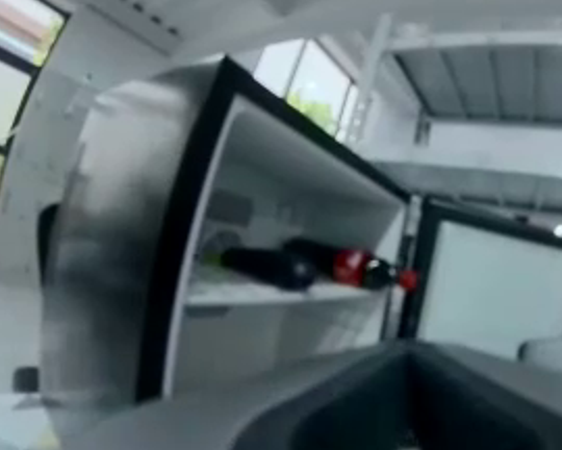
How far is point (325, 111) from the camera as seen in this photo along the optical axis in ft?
15.821

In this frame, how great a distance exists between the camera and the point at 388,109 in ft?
14.568

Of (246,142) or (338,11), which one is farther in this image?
(338,11)

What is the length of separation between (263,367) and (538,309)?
551mm

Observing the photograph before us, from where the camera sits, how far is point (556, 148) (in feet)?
7.525

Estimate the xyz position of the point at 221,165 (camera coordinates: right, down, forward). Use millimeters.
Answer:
(-90, -86, 484)

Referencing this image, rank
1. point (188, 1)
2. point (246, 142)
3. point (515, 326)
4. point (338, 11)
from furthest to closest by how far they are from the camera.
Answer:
point (188, 1), point (338, 11), point (515, 326), point (246, 142)

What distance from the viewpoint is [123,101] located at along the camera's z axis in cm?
35.0

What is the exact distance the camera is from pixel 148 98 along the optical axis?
297mm

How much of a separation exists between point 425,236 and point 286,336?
0.333 m

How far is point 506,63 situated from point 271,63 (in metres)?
4.259

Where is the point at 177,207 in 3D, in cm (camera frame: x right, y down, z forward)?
(-7.1, -1.1, 22.7)

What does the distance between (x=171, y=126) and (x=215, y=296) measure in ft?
0.458

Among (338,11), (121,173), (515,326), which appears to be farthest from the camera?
(338,11)

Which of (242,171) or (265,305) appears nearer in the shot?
(242,171)

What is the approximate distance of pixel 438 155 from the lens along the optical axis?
76.9cm

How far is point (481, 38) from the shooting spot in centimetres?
72.5

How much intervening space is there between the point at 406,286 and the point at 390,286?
2.8 cm

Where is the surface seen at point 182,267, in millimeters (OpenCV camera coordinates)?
(-71, 31, 238)

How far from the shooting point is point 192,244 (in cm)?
24.1

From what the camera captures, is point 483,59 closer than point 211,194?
No

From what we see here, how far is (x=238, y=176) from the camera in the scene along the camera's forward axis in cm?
50.8

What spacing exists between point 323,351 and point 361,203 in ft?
0.909
